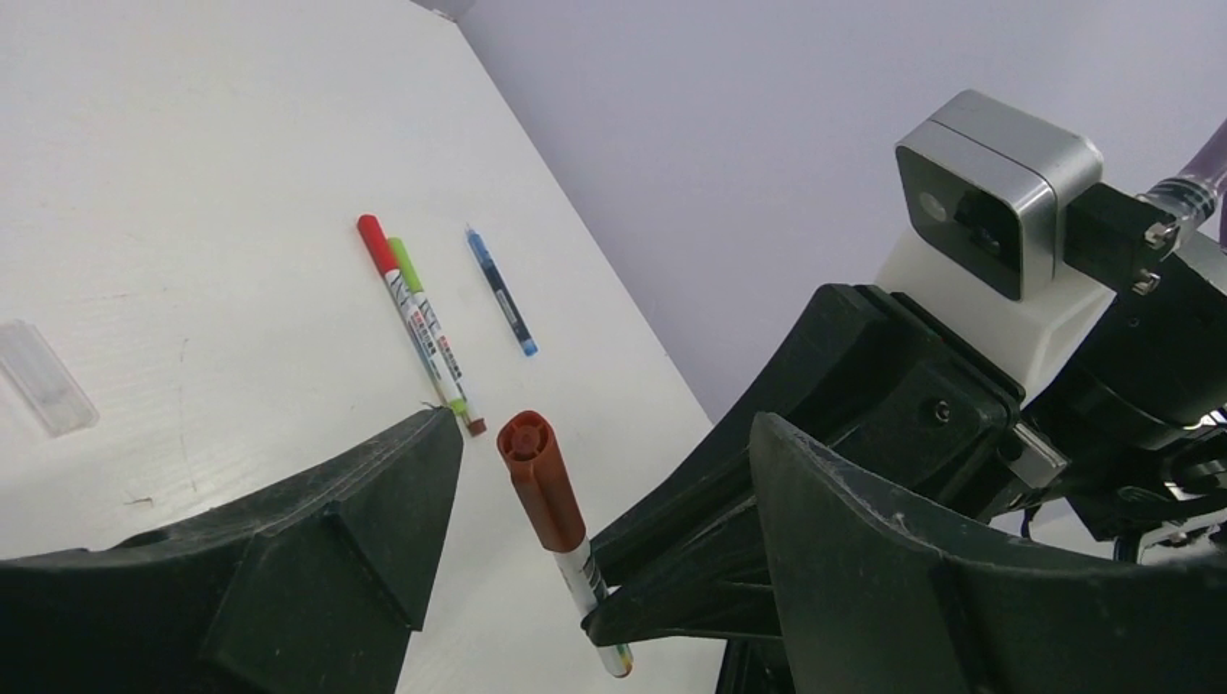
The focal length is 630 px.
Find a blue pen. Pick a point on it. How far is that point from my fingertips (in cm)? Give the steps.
Where the fingertips would meet: at (601, 423), depth: about 14.9 cm
Blue pen: at (470, 234), depth: about 51.2 cm
Forward = object depth - fingertip depth = 51.2 - 14.9 = 36.3 cm
Right of the fingertips: about -11.9 cm
Down from the fingertips: about -11.4 cm
Straight-line distance = sqrt(forward^2 + right^2 + down^2) = sqrt(36.3^2 + (-11.9)^2 + (-11.4)^2) = 39.9 cm
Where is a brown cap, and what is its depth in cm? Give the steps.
Pixel: (530, 451)
Opposite edges: (516, 493), (566, 473)
Apparent span = sqrt((566 - 516)^2 + (493 - 473)^2) = 54 px
Physical span: about 1.1 cm
Distance = focal length * physical span / apparent span = 630 * 1.1 / 54 = 12.8 cm
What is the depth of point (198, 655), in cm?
6.1
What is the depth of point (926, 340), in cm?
17.5
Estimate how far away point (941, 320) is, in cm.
18.2
